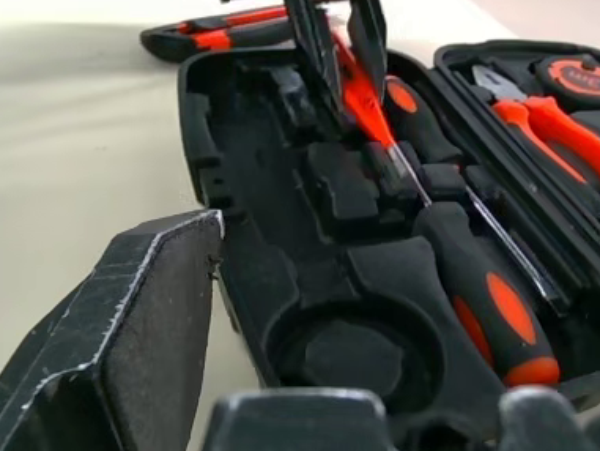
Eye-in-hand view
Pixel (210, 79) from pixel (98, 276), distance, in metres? approx. 0.27 metres
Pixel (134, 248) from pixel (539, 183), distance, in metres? approx. 0.24 metres
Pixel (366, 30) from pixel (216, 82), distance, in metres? approx. 0.08 metres
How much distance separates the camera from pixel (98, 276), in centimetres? approx. 7 centimetres
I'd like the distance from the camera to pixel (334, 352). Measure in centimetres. approx. 21 centimetres
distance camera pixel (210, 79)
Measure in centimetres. approx. 33 centimetres
